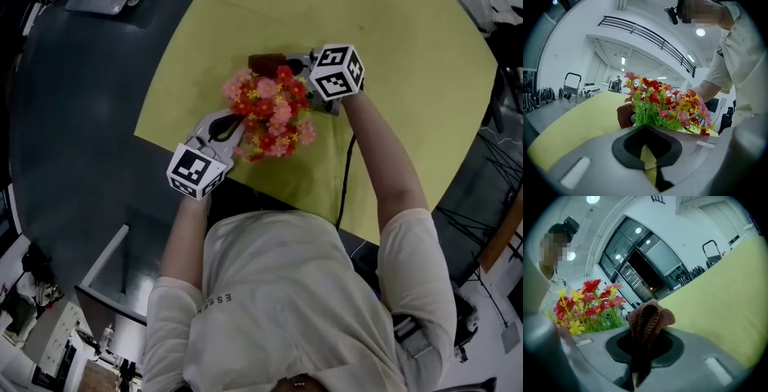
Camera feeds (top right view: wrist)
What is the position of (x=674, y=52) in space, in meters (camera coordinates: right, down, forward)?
(1.614, -2.470, 2.502)

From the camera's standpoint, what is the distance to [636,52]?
246.5cm

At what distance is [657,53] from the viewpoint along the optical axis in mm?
2076

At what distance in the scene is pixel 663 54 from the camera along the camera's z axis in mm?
2170

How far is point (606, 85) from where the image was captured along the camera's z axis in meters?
3.764

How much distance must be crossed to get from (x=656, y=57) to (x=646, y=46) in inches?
25.08

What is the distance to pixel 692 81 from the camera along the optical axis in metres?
3.375

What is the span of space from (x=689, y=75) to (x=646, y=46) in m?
3.188

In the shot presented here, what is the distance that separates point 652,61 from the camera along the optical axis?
9.607 ft

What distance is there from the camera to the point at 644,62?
334.9 centimetres

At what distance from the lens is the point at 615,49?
2506 millimetres

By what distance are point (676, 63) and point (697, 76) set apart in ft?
7.244

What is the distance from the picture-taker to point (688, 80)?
125.88 inches

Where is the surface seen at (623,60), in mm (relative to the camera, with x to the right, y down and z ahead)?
(-1275, -2168, 2988)

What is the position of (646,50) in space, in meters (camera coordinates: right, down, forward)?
(0.043, -1.789, 1.919)
